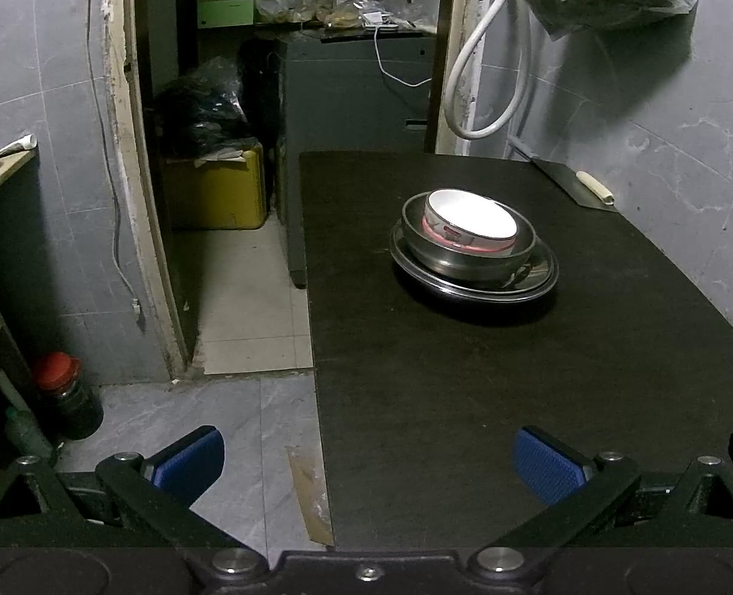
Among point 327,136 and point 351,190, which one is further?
point 327,136

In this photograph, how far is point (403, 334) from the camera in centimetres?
36.5

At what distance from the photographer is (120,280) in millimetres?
1021

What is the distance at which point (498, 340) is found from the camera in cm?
36.6

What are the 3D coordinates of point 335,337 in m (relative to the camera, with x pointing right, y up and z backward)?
(-0.025, -0.032, -0.358)

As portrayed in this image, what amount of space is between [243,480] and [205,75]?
5.197 ft

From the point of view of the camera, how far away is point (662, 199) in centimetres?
53.0

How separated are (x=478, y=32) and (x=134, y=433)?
4.172ft

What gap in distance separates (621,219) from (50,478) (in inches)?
28.06

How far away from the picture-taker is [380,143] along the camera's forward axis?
133.4 cm

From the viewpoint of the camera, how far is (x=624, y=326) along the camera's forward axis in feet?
1.290

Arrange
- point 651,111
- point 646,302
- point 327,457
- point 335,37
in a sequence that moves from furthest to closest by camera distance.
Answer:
point 335,37, point 651,111, point 646,302, point 327,457

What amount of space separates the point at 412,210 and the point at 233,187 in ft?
5.042

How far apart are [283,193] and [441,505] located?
4.499 ft

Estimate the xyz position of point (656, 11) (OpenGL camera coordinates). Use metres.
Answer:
(0.374, 0.381, -0.407)

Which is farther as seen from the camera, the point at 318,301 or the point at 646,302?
the point at 646,302

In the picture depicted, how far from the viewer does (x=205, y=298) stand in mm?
1555

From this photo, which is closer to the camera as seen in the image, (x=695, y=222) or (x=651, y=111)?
(x=695, y=222)

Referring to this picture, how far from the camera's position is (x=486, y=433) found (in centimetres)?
28.9

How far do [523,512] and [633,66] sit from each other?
65.1 cm

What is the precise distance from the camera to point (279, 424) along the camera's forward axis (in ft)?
3.825

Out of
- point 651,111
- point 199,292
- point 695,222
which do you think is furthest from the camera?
point 199,292

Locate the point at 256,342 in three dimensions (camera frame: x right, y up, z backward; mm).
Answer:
(-349, -142, -1400)
